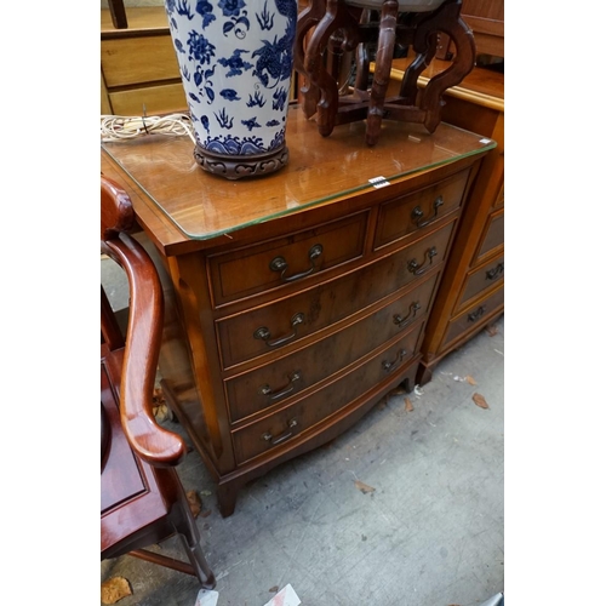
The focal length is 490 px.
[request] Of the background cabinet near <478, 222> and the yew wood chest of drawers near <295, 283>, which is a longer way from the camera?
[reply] the background cabinet
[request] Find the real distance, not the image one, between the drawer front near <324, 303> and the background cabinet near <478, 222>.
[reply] about 23.6 inches
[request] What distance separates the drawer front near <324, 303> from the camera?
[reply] about 45.9 inches
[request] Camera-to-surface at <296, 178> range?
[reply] about 40.7 inches
